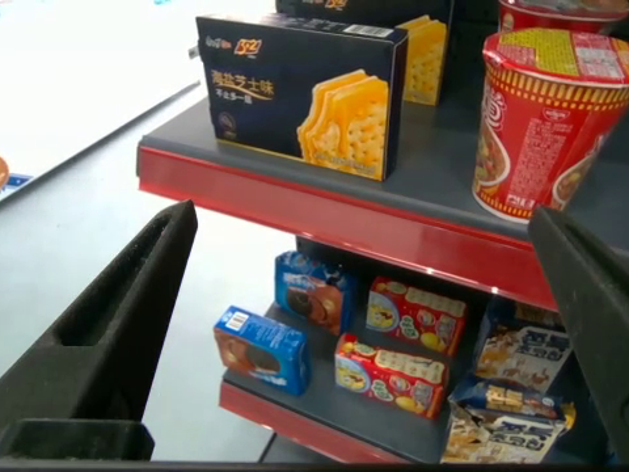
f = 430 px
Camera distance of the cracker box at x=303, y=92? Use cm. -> 28.3 cm.
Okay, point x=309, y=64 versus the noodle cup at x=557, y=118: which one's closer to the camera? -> The noodle cup at x=557, y=118.
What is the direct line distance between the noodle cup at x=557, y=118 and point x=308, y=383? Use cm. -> 47.3 cm.
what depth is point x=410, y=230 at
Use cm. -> 28.5 cm.
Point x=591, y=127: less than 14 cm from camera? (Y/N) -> N.
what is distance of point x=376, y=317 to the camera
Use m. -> 0.634 m.
